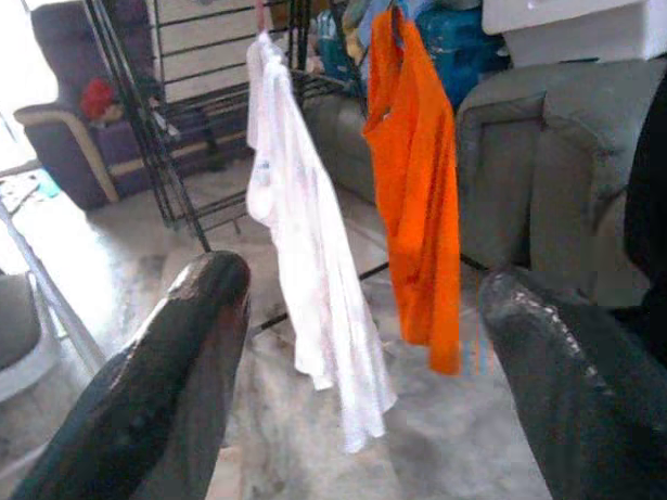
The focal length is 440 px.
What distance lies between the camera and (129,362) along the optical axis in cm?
6.3

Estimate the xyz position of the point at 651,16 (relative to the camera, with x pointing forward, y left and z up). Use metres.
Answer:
(0.811, -0.599, 0.440)

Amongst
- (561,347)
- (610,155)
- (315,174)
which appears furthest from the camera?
(610,155)

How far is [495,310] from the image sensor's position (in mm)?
90

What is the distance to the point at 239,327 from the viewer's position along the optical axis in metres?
0.09

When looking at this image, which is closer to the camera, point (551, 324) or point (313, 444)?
point (551, 324)

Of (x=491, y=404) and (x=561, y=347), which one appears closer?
(x=561, y=347)

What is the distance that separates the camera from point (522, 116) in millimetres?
871

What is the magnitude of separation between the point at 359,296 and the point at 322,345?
5.29 inches

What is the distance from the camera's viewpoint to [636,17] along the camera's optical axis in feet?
2.69

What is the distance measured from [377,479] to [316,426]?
16.3 cm

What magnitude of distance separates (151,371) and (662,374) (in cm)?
7.3

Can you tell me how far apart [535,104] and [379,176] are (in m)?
0.40

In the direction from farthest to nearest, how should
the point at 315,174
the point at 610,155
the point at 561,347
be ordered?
1. the point at 610,155
2. the point at 315,174
3. the point at 561,347

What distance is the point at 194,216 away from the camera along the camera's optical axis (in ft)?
3.23

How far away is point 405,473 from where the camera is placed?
2.580ft

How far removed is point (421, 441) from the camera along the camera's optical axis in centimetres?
83.1

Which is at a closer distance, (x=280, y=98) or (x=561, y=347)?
(x=561, y=347)

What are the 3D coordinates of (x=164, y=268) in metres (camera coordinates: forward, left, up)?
(1.388, 0.538, -0.059)

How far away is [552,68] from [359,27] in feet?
1.55

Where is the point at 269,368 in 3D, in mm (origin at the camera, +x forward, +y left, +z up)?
(1015, 150, -276)

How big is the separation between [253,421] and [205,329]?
0.92 meters

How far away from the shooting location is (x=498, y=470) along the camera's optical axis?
0.77 metres
